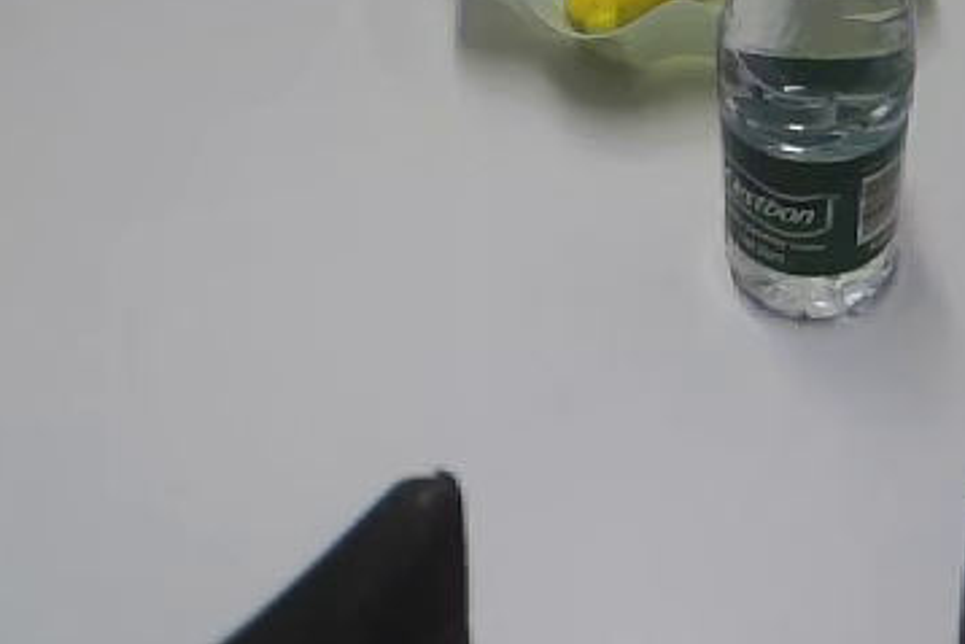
Of right or left, which half of the picture contains the bottle at (818, 33)?
A: right B: left

A

Gust hitting the bottle at (818, 33) on its centre-facing side: would it move right or left in the photo?
A: left B: right

B

